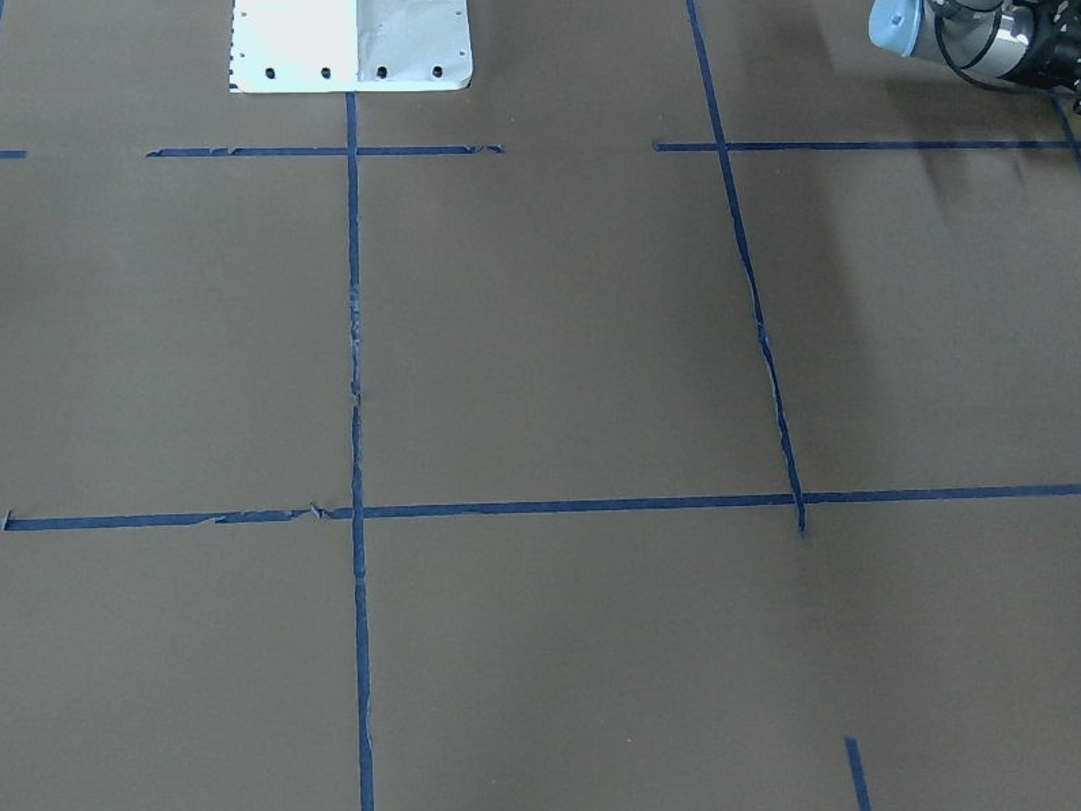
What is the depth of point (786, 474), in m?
0.87
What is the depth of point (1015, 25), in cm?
97.3
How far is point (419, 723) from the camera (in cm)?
76.3
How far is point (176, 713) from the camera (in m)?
0.76
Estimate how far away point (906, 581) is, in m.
0.84
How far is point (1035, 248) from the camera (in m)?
0.98
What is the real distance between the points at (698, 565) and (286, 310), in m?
0.45
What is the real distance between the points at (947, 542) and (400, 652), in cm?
50.3
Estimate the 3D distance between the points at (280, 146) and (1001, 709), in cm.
85.2
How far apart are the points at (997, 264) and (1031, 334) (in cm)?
8.2
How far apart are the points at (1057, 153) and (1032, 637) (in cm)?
56.0
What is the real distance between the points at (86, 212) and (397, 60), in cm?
37.4
